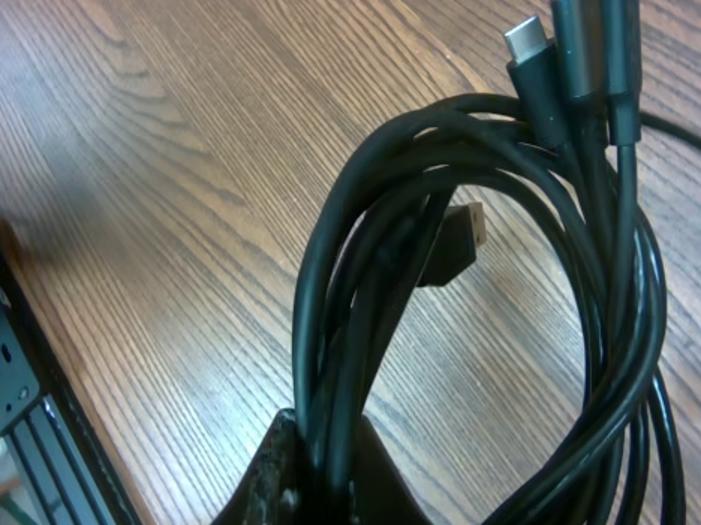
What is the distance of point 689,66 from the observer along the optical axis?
10.08 inches

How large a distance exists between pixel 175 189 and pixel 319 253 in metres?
0.293

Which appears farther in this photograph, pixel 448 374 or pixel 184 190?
pixel 184 190

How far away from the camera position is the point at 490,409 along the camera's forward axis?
10.79 inches

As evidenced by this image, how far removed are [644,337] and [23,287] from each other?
0.449 meters

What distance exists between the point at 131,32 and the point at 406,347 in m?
0.331

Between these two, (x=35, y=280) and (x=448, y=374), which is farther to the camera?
(x=35, y=280)

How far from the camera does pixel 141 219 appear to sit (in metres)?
0.365

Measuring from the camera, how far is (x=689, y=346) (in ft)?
0.808

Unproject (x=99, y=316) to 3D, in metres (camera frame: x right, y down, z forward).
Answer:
(-0.194, 0.042, 0.371)

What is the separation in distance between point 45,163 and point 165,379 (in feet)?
0.714

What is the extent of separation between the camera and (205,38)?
359 millimetres

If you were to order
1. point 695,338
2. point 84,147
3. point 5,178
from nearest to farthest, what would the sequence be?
1. point 695,338
2. point 84,147
3. point 5,178

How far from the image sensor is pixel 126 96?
0.380 m

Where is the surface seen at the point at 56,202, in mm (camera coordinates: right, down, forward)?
(-245, -50, 395)

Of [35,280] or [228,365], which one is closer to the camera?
[228,365]

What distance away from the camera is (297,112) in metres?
0.329

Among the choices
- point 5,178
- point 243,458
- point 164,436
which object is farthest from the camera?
point 5,178

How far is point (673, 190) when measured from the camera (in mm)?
254

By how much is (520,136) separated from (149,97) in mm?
339

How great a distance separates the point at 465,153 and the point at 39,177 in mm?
416

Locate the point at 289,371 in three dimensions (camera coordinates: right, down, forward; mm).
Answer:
(-39, 71, 315)

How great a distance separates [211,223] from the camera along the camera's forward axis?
344 mm
